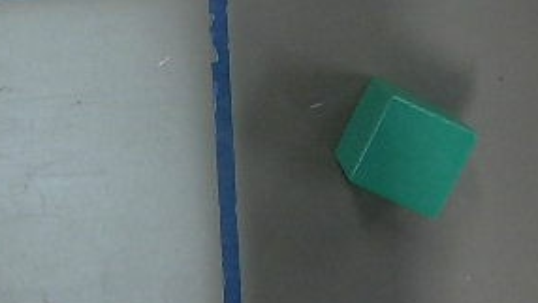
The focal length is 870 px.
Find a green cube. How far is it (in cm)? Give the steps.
Position in the image: (401, 149)
Edge pixels: (349, 122), (458, 177)
Span in pixels = sqrt((458 - 349)^2 + (177 - 122)^2) = 122 px
True span: about 6.2 cm
Distance from the camera = focal length * true span / span in pixels = 870 * 6.2 / 122 = 44.2 cm
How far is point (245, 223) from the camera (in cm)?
49.0
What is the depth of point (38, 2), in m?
0.470
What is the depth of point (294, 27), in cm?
47.4
